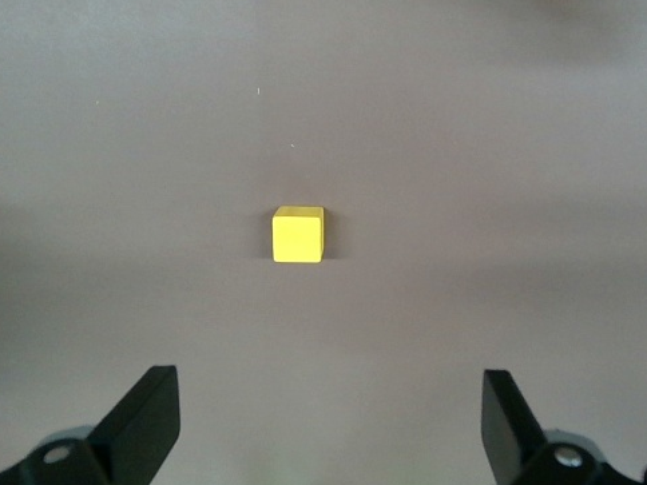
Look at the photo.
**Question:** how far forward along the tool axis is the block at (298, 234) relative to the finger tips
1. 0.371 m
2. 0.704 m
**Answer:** 1. 0.371 m

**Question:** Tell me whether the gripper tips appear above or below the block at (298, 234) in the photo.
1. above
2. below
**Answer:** 2. below

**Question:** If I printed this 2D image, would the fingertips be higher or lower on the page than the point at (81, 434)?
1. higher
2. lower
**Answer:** 1. higher

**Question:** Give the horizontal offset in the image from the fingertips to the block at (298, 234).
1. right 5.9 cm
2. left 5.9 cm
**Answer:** 2. left 5.9 cm

